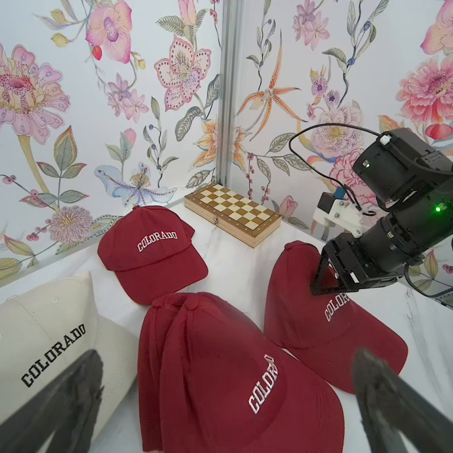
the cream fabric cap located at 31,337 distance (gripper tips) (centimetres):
32.7
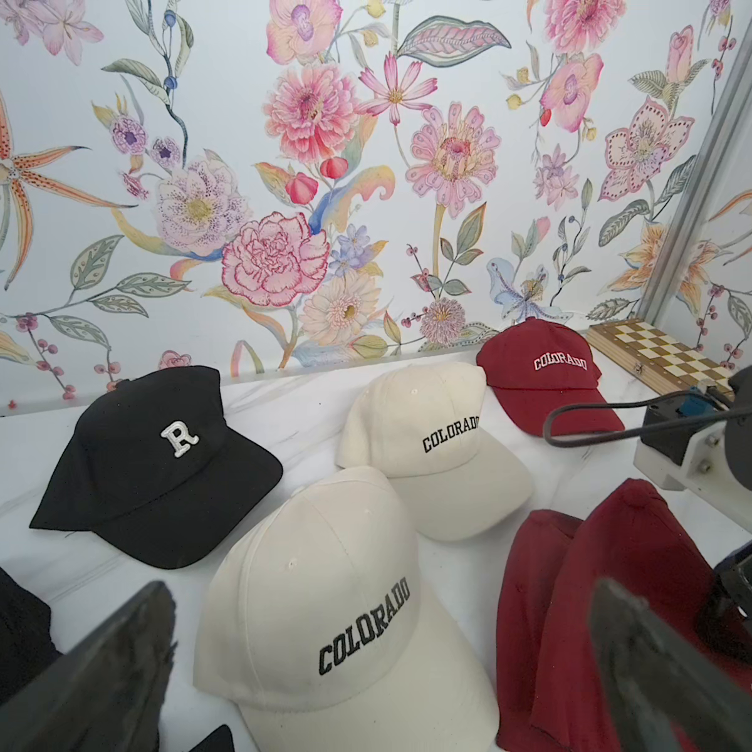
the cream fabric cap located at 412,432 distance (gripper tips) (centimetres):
38.2
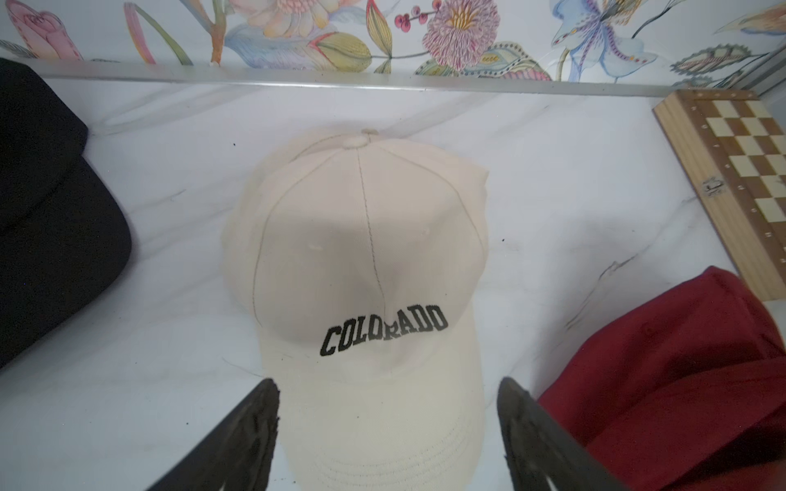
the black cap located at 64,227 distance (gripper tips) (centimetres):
28.4
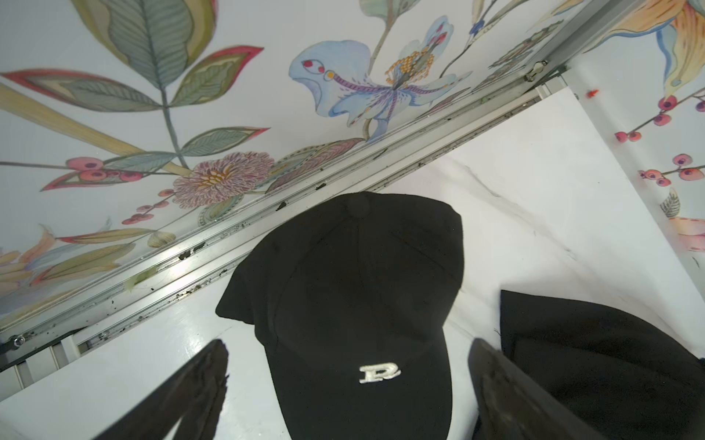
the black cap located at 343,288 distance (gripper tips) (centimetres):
6.0
